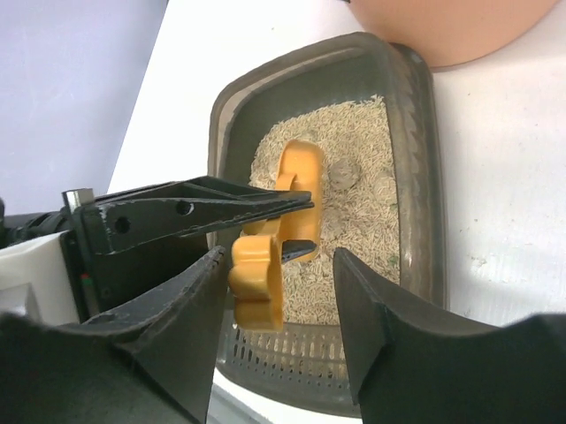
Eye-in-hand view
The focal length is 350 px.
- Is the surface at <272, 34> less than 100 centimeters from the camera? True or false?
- True.
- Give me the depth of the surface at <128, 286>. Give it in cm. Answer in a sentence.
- It's roughly 17.2 centimeters from the lens.
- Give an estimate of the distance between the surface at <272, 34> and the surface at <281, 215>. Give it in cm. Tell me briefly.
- Around 43.9 centimeters, point to point.
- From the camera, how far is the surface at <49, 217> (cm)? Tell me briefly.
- Roughly 19.9 centimeters.
